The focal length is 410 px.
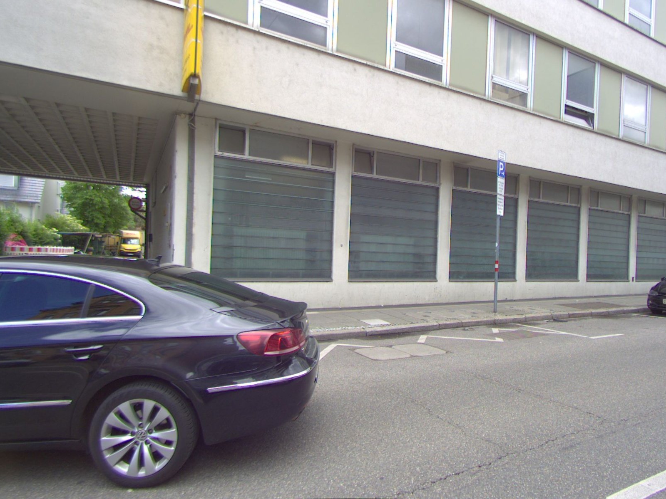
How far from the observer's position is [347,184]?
10412mm

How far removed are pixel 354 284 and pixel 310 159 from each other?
128 inches

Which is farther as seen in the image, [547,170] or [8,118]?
[547,170]

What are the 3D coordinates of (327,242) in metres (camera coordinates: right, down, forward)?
(-0.12, -0.17, 10.43)

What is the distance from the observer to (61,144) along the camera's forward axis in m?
12.7

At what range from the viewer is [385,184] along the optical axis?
435 inches

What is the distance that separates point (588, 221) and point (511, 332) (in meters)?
9.95

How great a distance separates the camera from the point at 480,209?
12640 millimetres

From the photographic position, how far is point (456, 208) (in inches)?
476

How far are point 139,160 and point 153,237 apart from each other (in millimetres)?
2752

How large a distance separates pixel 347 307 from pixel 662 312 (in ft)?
30.4

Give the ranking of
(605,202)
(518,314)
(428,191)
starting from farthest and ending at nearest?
(605,202) > (428,191) > (518,314)

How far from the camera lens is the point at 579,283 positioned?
1489 cm

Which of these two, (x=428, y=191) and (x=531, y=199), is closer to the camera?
(x=428, y=191)

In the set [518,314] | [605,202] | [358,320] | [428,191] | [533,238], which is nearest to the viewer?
[358,320]

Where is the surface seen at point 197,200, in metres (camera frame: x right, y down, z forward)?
(-2.87, -0.99, 8.87)

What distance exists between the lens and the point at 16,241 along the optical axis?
2687 cm

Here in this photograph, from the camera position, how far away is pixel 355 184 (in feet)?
34.8

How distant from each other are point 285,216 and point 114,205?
4067 centimetres

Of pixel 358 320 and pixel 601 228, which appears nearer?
pixel 358 320

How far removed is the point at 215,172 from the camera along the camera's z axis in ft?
31.3

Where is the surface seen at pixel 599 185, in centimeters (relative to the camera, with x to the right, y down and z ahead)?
(1026, -236, 1524)

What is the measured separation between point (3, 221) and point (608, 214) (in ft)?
99.6
